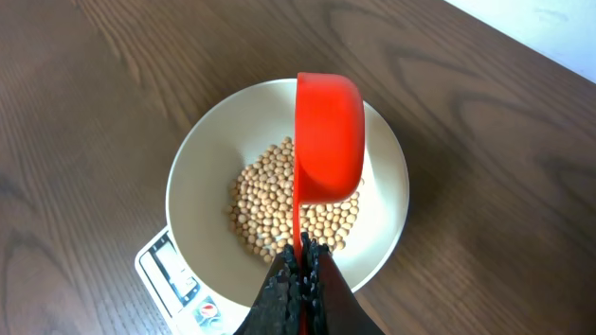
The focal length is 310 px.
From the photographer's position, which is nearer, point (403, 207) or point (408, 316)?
point (403, 207)

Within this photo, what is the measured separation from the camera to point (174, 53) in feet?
1.33

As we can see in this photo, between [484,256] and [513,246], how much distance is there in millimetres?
26

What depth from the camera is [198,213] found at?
0.24 metres

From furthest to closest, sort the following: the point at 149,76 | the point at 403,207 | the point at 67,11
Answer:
the point at 67,11 > the point at 149,76 > the point at 403,207

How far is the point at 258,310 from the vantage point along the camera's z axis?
0.07 m

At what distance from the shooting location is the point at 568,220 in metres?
0.27

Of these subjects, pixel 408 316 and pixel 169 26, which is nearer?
pixel 408 316

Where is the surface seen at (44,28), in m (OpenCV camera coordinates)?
(-0.392, -0.214, 0.463)

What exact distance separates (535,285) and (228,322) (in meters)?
0.26

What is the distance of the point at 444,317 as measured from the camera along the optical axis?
25.6 cm

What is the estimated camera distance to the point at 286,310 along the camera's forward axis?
0.218 ft

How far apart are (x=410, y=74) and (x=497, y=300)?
0.777 ft

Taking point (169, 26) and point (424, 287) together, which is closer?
point (424, 287)

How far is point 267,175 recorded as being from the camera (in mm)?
275

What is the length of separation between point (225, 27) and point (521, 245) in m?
0.41

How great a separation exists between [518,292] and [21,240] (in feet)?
1.63

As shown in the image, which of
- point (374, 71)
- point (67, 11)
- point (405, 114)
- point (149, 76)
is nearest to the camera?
point (405, 114)

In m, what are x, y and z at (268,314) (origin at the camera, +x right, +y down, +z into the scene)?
(-0.006, 0.031, 0.066)

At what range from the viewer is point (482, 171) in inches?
11.63

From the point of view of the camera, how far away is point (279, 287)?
3.01 inches

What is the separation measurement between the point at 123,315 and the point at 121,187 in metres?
0.13

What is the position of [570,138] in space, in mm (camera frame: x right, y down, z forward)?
(262, -28, 296)
